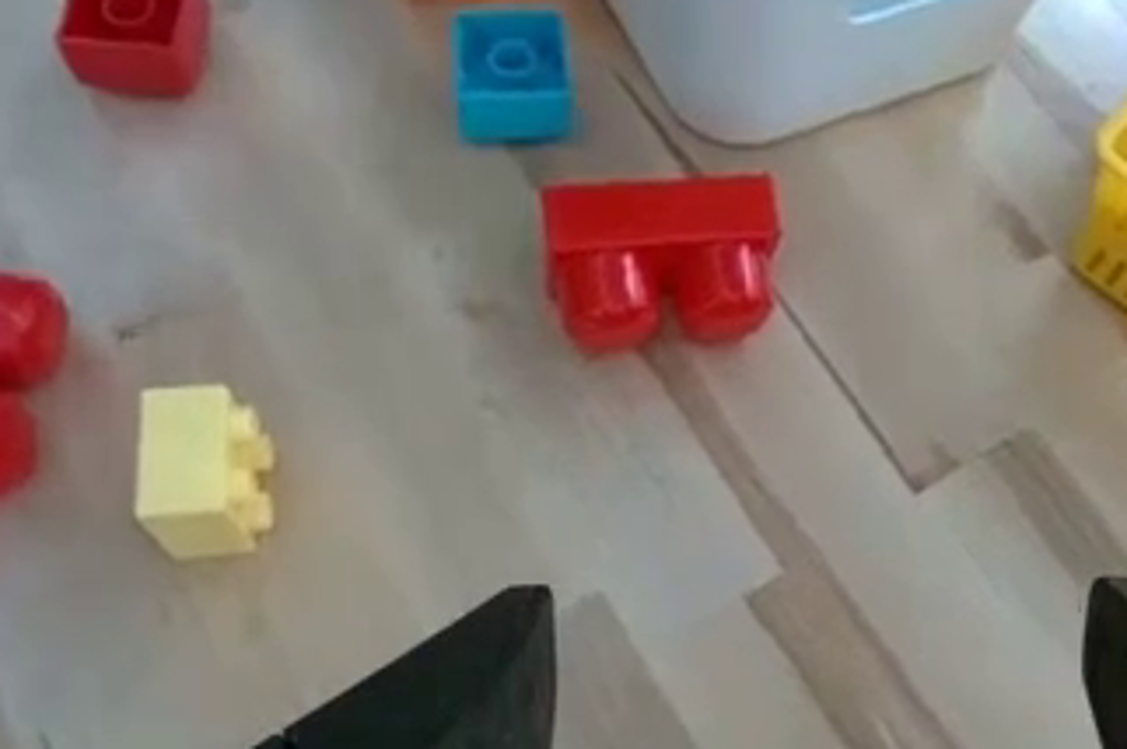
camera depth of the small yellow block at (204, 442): 0.262 metres
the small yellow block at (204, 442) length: 0.040 metres
